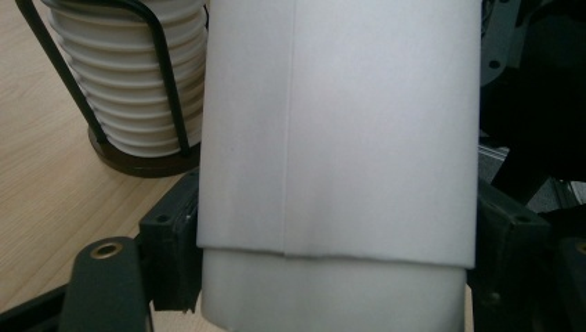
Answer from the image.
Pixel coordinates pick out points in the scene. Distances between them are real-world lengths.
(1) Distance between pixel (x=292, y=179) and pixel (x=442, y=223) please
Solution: Around 1.3 inches
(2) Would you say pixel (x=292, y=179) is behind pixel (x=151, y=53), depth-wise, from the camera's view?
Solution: No
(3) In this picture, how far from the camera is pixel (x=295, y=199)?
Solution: Around 2.4 inches
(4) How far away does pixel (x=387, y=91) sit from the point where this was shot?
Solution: Around 2.3 inches
